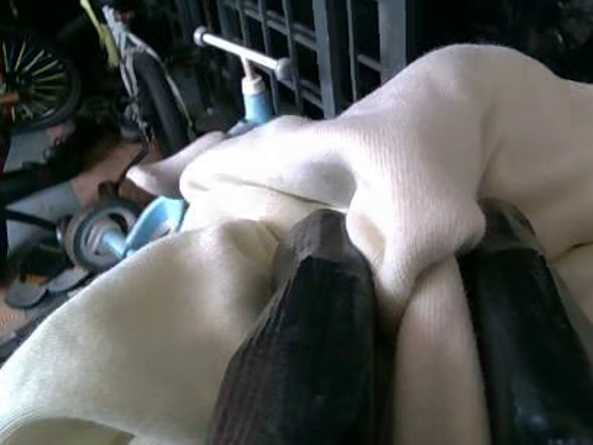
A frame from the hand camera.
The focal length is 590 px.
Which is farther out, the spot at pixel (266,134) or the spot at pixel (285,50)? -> The spot at pixel (285,50)
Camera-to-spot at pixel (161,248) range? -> 4.2 inches
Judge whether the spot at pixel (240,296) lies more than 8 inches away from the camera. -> No
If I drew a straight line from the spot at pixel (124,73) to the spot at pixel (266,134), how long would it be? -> 54.3 inches
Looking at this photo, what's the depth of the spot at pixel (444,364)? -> 2.5 inches
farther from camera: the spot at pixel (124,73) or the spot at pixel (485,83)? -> The spot at pixel (124,73)
